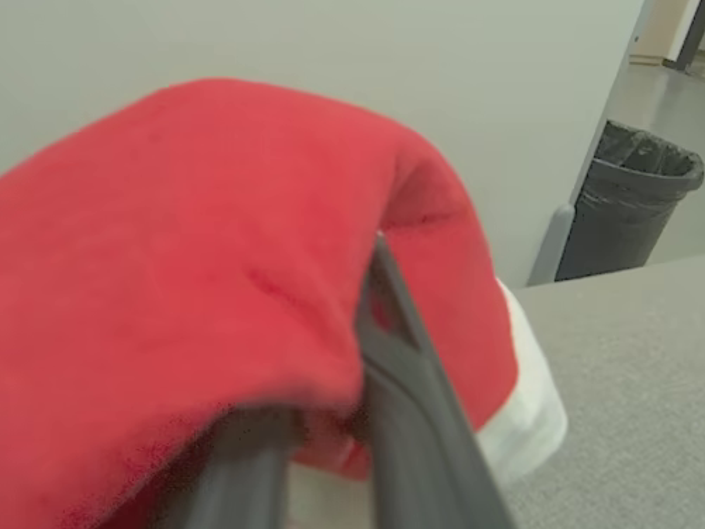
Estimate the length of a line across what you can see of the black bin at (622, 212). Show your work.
Real size ≈ 14.4 cm
Opposite edges: (577, 196), (663, 228)
Size in pixels = √((663 − 577)² + (228 − 196)²) = 92 px
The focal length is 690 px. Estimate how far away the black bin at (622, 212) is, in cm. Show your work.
Depth = focal length × real size ÷ size in pixels = 690 × 14.4 ÷ 92 = 108.0 cm
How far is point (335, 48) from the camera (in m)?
0.717
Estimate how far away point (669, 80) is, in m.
3.256
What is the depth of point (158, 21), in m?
0.609
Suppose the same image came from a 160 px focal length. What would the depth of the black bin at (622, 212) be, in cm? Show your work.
Depth = focal length × real size ÷ size in pixels = 160 × 14.4 ÷ 92 = 25.0 cm
